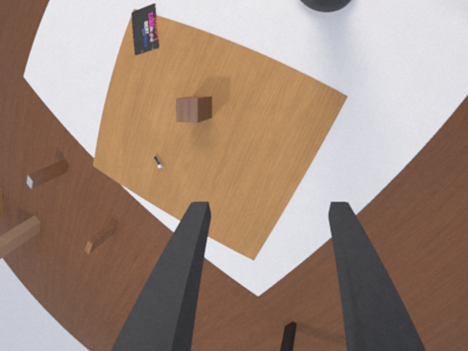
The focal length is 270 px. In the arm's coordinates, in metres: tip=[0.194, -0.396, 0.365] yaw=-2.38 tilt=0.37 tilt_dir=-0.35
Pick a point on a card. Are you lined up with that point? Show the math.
Card: at (144, 29)
Spot straight below the gripper: (305, 116)
Offset right in the image ≈ -0.269 m
Offset up in the image ≈ 0.161 m
Image right, in the arm's axes = (cos(yaw), sin(yaw)) = (cos(-2.38), sin(-2.38)) = (-0.724, -0.690)
Image up, in the arm's axes = (-sin(yaw), cos(yaw)) = (0.690, -0.724)
Move = offset right × image right + offset up × image up = -0.269 × (-0.724, -0.690) + 0.161 × (0.690, -0.724) = (0.306, 0.069) m
Goal = tip + move = (0.194, -0.396) + (0.306, 0.069) = (0.500, -0.327) m
Distance to move = √(0.306² + 0.069²) = 0.314 m
Lined up (within 0.02 m)? 0.314 ≥ 0.02, so no
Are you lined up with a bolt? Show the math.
Bolt: at (157, 161)
Spot straight below the gripper: (305, 116)
Offset right in the image ≈ -0.258 m
Offset up in the image ≈ -0.078 m
Image right, in the arm's axes = (cos(yaw), sin(yaw)) = (cos(-2.38), sin(-2.38)) = (-0.724, -0.690)
Image up, in the arm's axes = (-sin(yaw), cos(yaw)) = (0.690, -0.724)
Move = offset right × image right + offset up × image up = -0.258 × (-0.724, -0.690) + (-0.078) × (0.690, -0.724) = (0.133, 0.234) m
Goal = tip + move = (0.194, -0.396) + (0.133, 0.234) = (0.327, -0.162) m
Distance to move = √(0.133² + 0.234²) = 0.269 m
Lined up (within 0.02 m)? 0.269 ≥ 0.02, so no
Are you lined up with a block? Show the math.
Block: at (193, 109)
Spot straight below the gripper: (305, 116)
Offset right in the image ≈ -0.152 m
Offset up in the image ≈ 0.016 m
Image right, in the arm's axes = (cos(yaw), sin(yaw)) = (cos(-2.38), sin(-2.38)) = (-0.724, -0.690)
Image up, in the arm's axes = (-sin(yaw), cos(yaw)) = (0.690, -0.724)
Move = offset right × image right + offset up × image up = -0.152 × (-0.724, -0.690) + 0.016 × (0.690, -0.724) = (0.121, 0.093) m
Goal = tip + move = (0.194, -0.396) + (0.121, 0.093) = (0.315, -0.303) m
Distance to move = √(0.121² + 0.093²) = 0.153 m
Lined up (within 0.02 m)? 0.153 ≥ 0.02, so no
